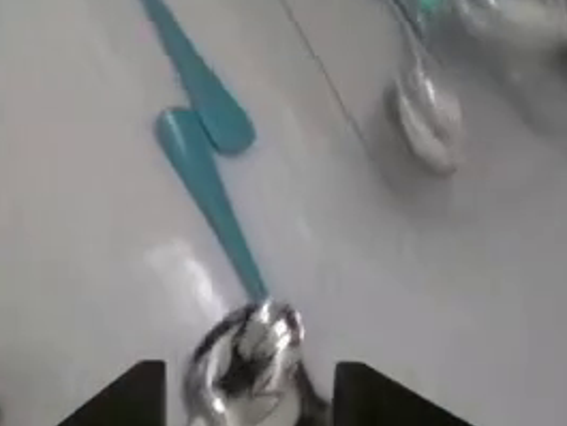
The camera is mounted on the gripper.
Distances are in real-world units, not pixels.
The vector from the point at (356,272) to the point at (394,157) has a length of 5.9 cm.
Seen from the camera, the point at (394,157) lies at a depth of 33.2 cm.
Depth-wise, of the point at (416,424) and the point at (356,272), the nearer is the point at (416,424).
